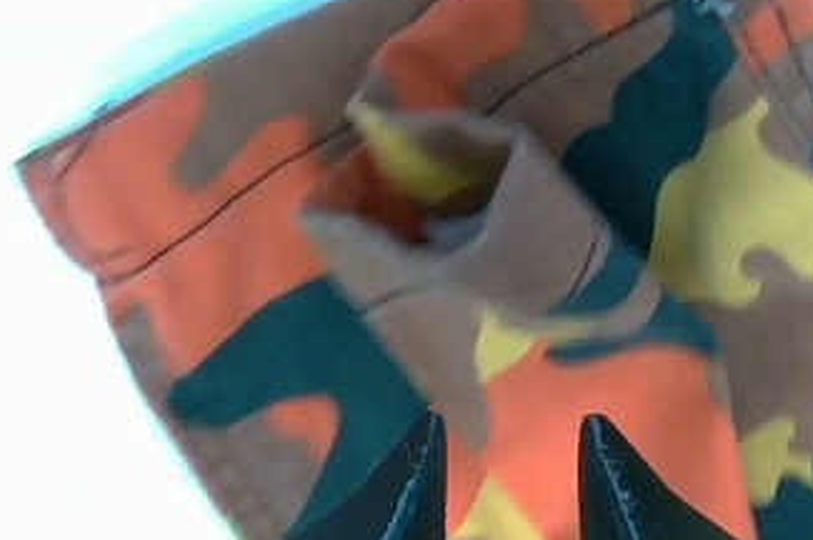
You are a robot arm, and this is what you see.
left or right of the jaws: the camouflage cloth at (659, 158)
Answer: Relative to the gripper, the camouflage cloth at (659, 158) is on the right.
Along the line the hand is pointing, how far ahead of the fingertips does the camouflage cloth at (659, 158) lie? Report lengths in mm. No need to be exact.
Answer: The camouflage cloth at (659, 158) lies ahead of the gripper tips, along the gripper axis, by 52 mm.
